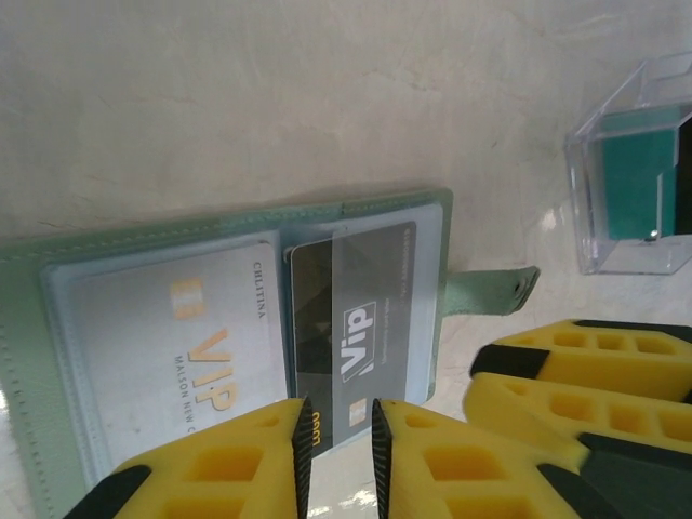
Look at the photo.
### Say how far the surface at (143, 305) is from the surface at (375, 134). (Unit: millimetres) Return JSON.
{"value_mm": 97}

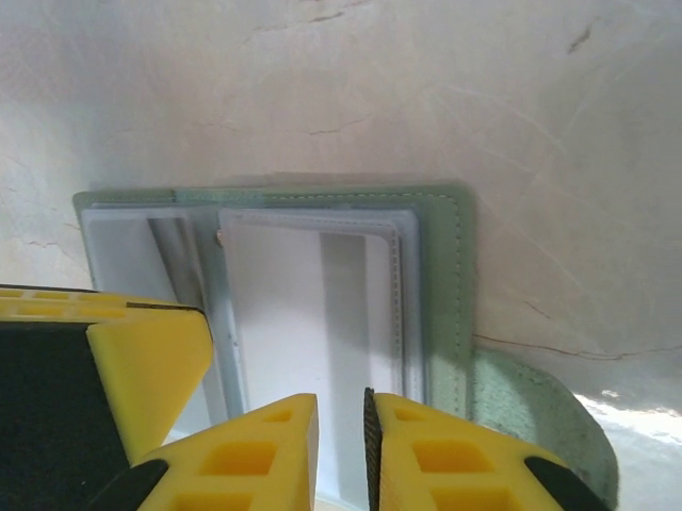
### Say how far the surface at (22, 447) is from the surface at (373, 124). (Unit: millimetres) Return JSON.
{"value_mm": 101}

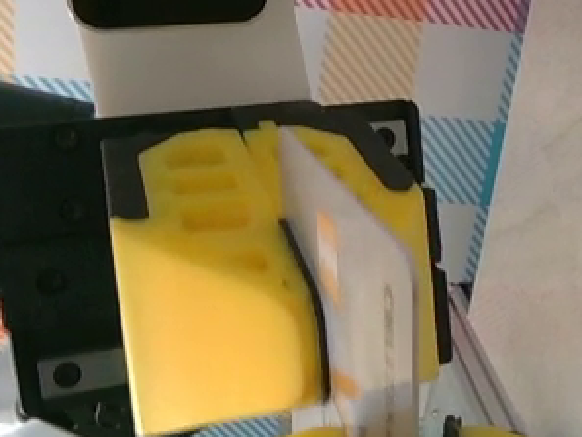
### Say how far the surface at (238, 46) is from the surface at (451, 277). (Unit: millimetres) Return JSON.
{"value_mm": 646}

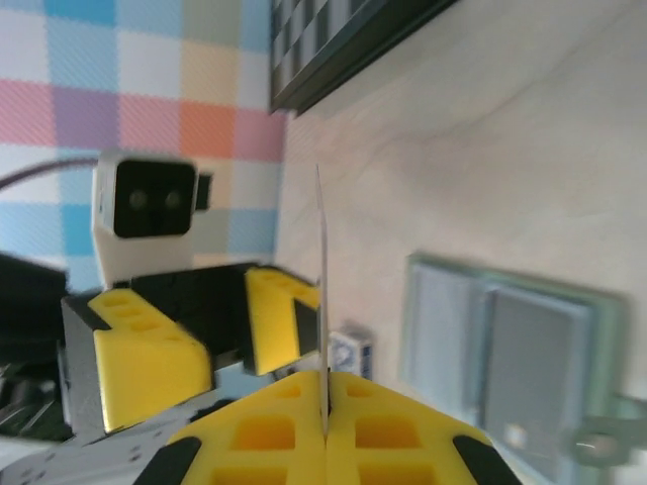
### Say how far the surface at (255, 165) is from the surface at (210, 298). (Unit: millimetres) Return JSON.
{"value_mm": 513}

